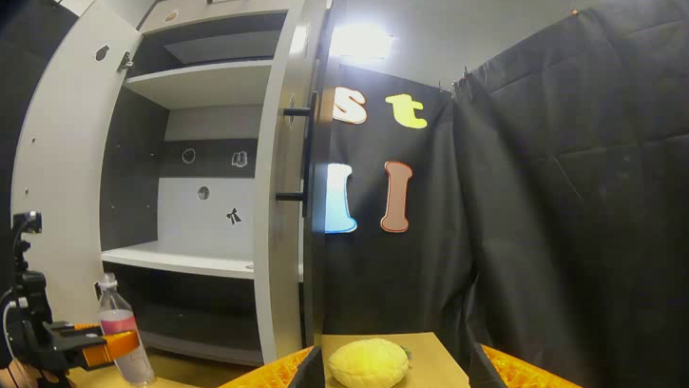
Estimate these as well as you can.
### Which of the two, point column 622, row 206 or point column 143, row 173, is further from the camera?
point column 143, row 173

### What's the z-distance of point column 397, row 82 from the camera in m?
1.327

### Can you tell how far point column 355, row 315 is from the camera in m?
1.038

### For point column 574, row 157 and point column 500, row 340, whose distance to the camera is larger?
point column 500, row 340

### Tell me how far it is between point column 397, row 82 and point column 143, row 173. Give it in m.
1.129

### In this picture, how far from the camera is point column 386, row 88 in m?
1.285

